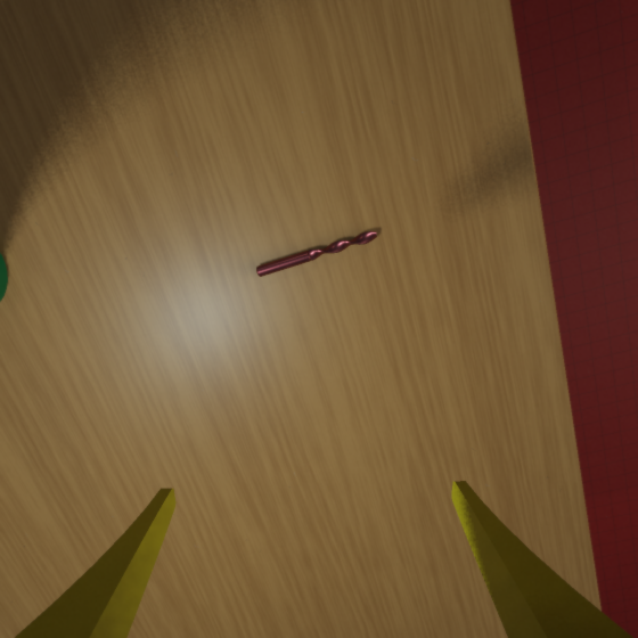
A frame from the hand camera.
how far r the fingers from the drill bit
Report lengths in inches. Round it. roughly 9 in
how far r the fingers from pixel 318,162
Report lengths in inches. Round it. roughly 11 in
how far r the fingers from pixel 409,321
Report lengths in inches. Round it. roughly 10 in
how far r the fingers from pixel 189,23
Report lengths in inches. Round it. roughly 14 in
